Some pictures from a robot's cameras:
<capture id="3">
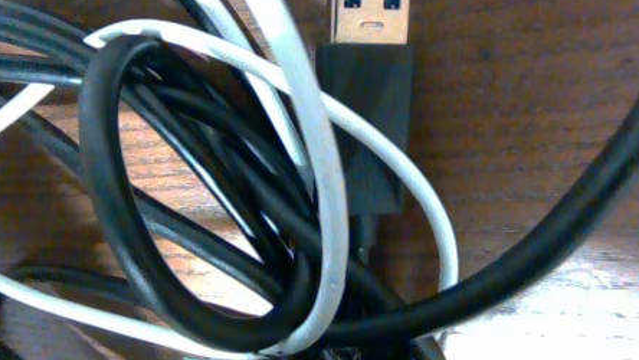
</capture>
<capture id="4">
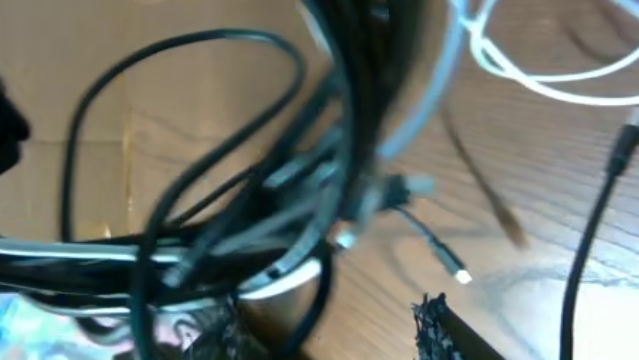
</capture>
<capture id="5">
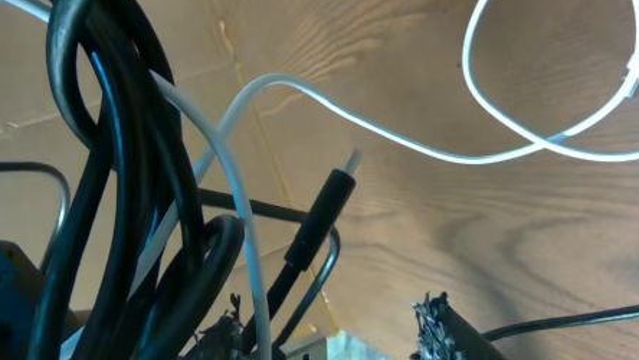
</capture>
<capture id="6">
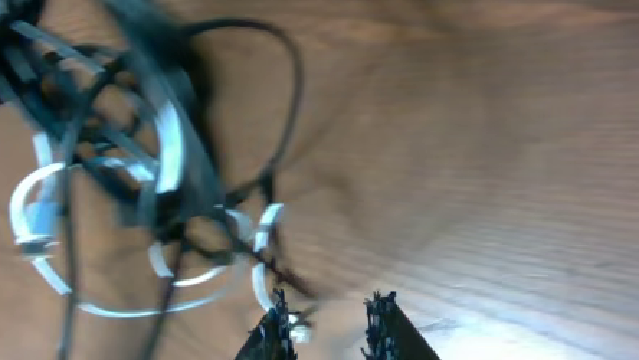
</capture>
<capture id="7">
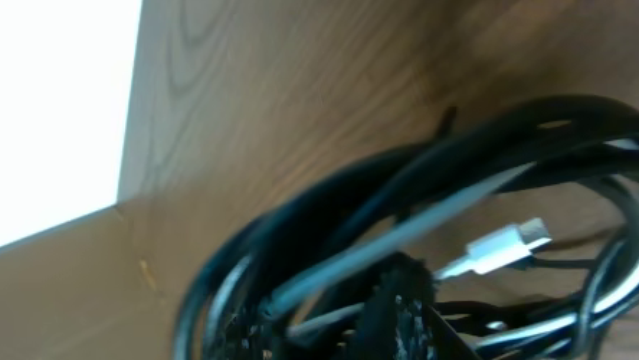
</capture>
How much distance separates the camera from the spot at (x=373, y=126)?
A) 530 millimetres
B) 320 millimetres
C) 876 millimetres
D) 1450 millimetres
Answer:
B)
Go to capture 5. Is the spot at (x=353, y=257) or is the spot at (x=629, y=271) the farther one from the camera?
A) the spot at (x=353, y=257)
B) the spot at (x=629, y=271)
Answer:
A)
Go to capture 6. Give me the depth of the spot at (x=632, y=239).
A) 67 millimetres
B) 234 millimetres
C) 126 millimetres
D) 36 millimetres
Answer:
B)
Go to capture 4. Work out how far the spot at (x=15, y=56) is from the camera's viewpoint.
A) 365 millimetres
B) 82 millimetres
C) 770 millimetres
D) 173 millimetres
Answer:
C)
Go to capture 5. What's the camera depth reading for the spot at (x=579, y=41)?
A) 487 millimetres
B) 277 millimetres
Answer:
B)
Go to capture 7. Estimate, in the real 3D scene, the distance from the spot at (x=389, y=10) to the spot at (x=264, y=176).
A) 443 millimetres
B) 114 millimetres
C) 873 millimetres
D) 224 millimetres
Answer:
D)
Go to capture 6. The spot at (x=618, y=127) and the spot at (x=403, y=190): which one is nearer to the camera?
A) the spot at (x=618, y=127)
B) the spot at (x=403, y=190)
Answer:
A)
